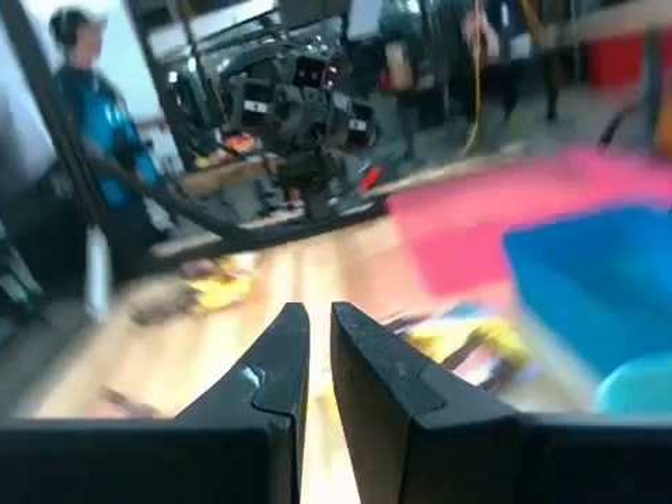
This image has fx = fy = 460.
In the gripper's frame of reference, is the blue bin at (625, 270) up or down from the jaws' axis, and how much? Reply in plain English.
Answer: It's 4.1 inches down in the gripper's frame.
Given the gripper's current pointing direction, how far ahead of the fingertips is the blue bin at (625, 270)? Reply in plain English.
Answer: Something like 11.0 inches.
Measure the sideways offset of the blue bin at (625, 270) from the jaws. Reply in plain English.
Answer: Estimate: 11.6 inches right.
